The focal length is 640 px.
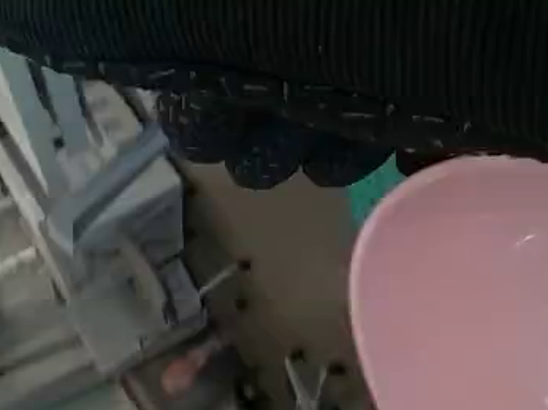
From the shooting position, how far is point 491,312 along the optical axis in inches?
9.08

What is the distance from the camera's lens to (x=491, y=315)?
9.11 inches

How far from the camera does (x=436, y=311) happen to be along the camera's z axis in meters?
0.231

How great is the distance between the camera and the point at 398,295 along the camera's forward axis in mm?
225

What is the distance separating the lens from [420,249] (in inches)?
8.25

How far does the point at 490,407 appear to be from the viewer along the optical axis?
24.4 cm

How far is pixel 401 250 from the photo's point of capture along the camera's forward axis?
0.209m

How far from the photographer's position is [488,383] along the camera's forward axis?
242 mm
